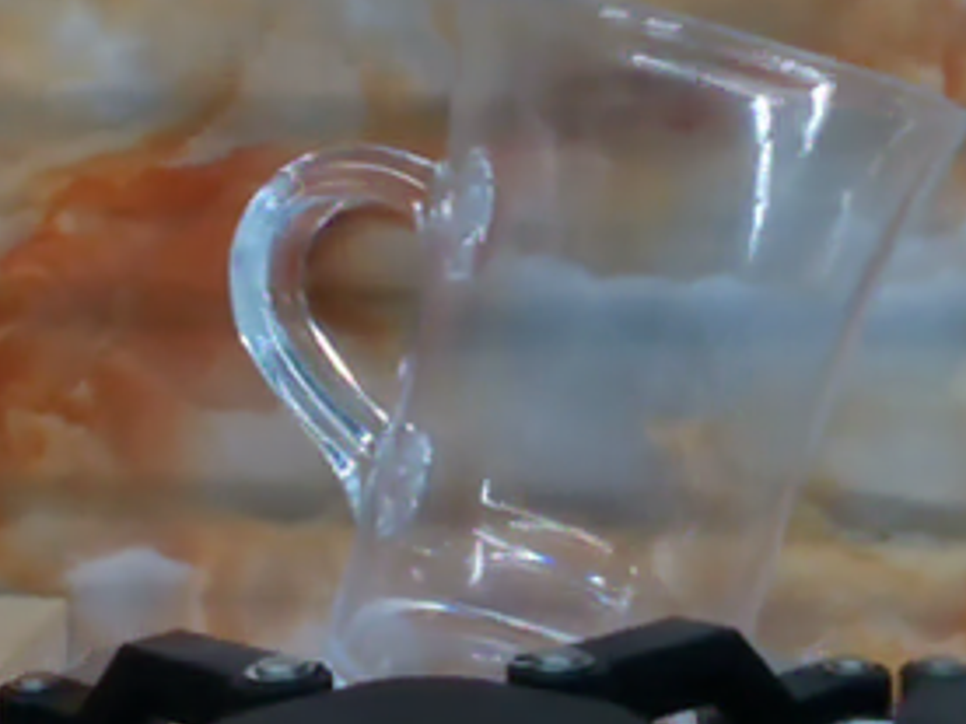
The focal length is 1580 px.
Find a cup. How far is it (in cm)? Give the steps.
Position in the image: (663, 208)
Edges: (247, 216), (810, 459)
Size in pixels = sqrt((810 - 247)^2 + (459 - 216)^2) = 613 px
True size ≈ 12.7 cm
Depth = focal length * true size / size in pixels = 1580 * 12.7 / 613 = 32.7 cm
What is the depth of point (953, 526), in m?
0.325
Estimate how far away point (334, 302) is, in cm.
32.8
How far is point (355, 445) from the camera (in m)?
0.327
